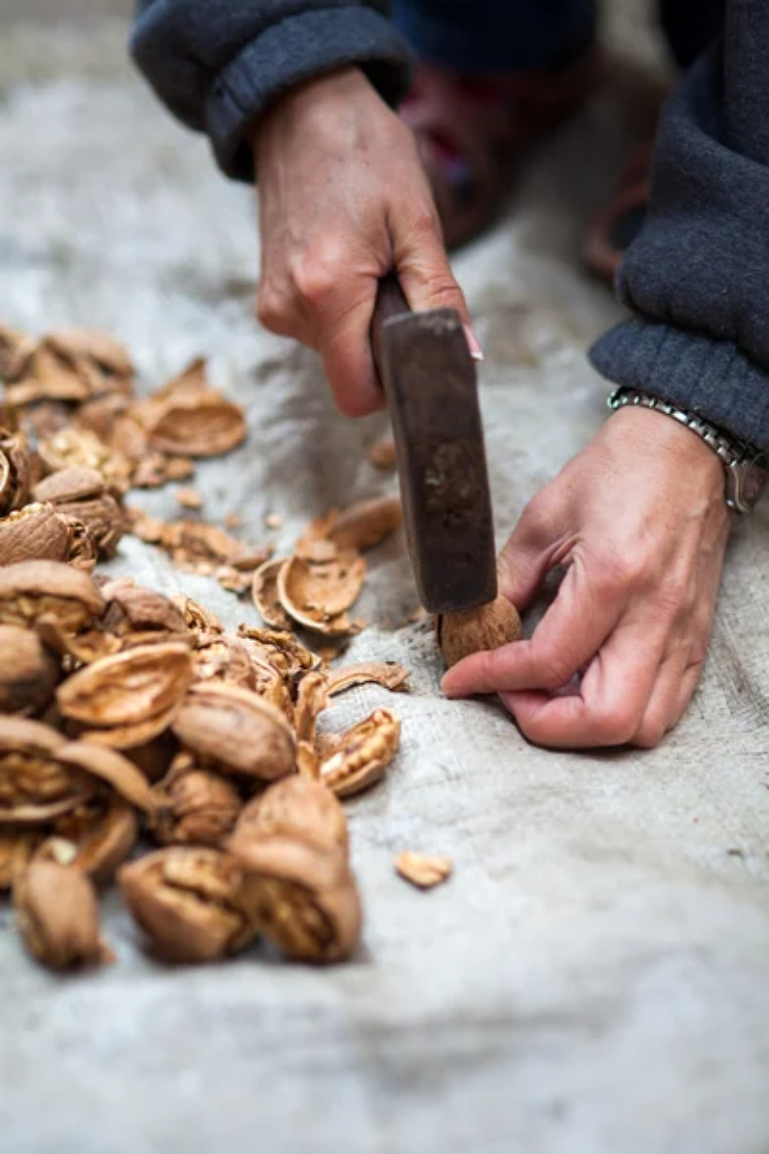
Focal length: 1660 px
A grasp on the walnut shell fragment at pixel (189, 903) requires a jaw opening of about 0.032 metres.
